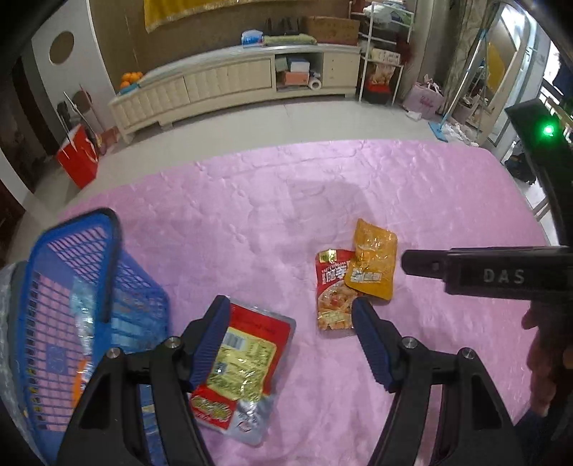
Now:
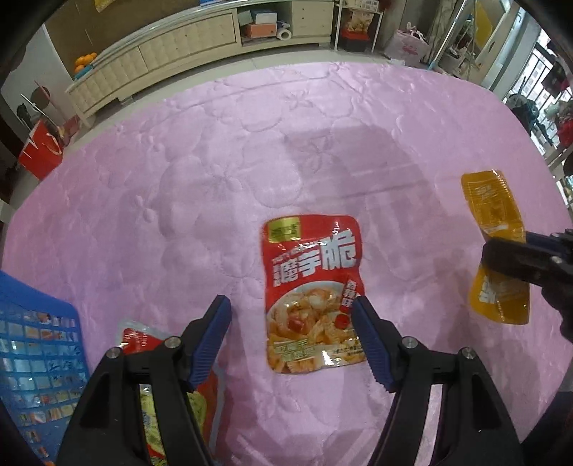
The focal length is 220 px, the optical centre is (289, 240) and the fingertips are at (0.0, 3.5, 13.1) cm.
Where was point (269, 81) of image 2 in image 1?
[316, 155]
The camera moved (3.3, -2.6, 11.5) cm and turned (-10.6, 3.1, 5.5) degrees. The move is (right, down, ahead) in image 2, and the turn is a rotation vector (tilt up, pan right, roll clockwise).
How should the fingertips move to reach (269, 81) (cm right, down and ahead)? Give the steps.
Same point in image 1: (316, 155)
Lens distortion: too large to triangulate
Depth by eye ≈ 19.6 cm
Right of the camera ≈ -2.3 cm
Down from the camera ≈ -17.5 cm
From the fingertips = (right, down, depth) − fingertips = (-2.3, -17.5, 19.6) − (0.0, 3.5, 13.1) = (-2.3, -21.0, 6.5) cm
If I closed now, would that point be between the fingertips? no
